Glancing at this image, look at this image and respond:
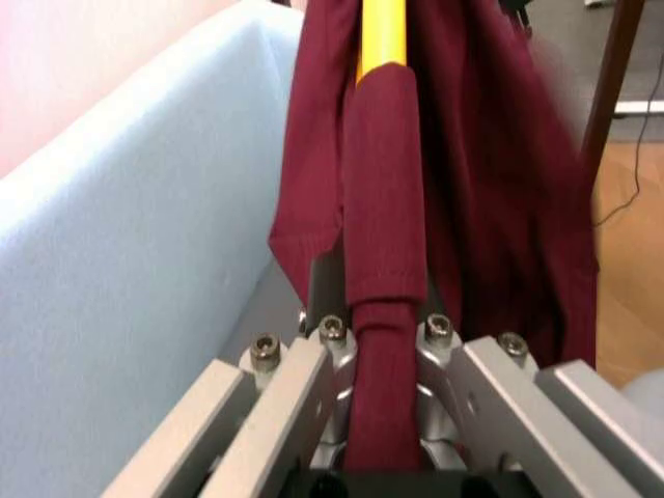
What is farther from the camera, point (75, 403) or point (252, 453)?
point (75, 403)

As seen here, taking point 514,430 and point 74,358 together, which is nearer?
point 514,430

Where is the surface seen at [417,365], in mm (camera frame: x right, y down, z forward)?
(28, 26, 102)

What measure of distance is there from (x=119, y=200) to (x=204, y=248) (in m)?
0.164

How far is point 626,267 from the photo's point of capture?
96.0 centimetres

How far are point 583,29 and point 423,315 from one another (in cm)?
240.7

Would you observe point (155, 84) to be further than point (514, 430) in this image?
Yes

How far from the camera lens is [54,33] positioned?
0.528 metres

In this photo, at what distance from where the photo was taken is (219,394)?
0.253ft

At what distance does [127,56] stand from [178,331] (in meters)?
0.403

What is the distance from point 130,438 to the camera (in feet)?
1.748

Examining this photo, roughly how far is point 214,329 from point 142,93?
339 mm

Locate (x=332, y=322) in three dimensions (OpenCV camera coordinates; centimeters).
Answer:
(0.2, 1.7, 10.7)

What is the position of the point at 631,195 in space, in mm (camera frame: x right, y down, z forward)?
(1000, -137, 1086)

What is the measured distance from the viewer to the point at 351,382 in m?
0.102

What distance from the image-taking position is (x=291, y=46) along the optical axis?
2.414 feet

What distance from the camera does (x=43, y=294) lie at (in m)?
0.426

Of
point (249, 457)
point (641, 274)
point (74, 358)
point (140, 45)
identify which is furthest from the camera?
point (641, 274)

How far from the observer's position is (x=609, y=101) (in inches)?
30.78

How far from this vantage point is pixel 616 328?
34.63 inches

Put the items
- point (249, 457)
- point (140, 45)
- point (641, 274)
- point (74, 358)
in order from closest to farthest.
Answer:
point (249, 457), point (74, 358), point (140, 45), point (641, 274)

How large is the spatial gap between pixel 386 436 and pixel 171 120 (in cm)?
58.0

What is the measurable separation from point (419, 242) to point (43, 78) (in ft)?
2.170
